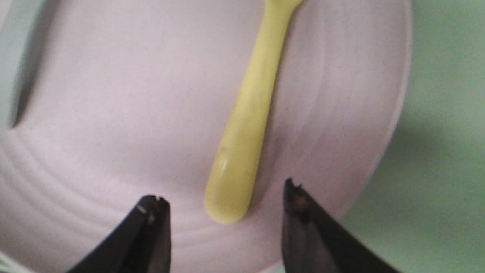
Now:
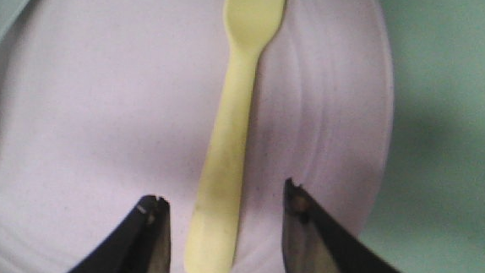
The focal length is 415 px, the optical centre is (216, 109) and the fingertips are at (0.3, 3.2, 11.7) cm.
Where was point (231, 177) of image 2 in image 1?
[256, 125]
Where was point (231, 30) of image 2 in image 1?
out of view
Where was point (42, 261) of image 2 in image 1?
[70, 193]
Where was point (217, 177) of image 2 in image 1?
[244, 121]
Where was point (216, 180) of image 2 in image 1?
[243, 124]
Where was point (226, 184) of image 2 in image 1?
[251, 128]
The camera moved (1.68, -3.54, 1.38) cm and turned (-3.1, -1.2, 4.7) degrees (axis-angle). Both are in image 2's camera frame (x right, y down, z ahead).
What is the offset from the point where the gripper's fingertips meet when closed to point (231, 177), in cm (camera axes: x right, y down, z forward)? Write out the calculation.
Same point in image 1: (256, 125)
Lens distortion: small
With the camera's turn undone = (256, 125) rotated by (3.1, 1.2, -4.7) degrees = (265, 99)
Shift in y = 99 - 177 = -78 px
Pixels from centre = 99 - 109 = -10 px
Depth = (focal length × move down - pixels from centre × move ahead) / shift = (415 × (-3.54) - (-10) × 1.38) / (-78) = (-1469.1 - (-13.8)) / (-78) = -1455.3 / (-78) = 18.7 cm
Right of the camera = (x - centre x) × depth / focal length = (231 - 216) × 18.7 / 415 = 0.7 cm
Down from the camera = (y - centre y) × depth / focal length = (177 - 109) × 18.7 / 415 = 3.1 cm
From the fingertips = (right, down, depth) - fingertips = (0.7, 3.1, 18.7) - (0.3, 3.2, 11.7) = (0.4, -0.1, 7.0) cm
Is that point where the fingertips would close? no
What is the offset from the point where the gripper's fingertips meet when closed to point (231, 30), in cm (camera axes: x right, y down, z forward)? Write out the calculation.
Same point in image 1: out of view, so can't triangulate
Estimated depth ≈ 17.9 cm
Right of the camera = (x - centre x) × depth / focal length = (231 - 216) × 17.9 / 415 = 0.6 cm
Down from the camera = (y - centre y) × depth / focal length = (30 - 109) × 17.9 / 415 = -3.4 cm
From the fingertips = (right, down, depth) - fingertips = (0.6, -3.4, 17.9) - (0.3, 3.2, 11.7) = (0.3, -6.6, 6.2) cm
Is that point where the fingertips would close? no
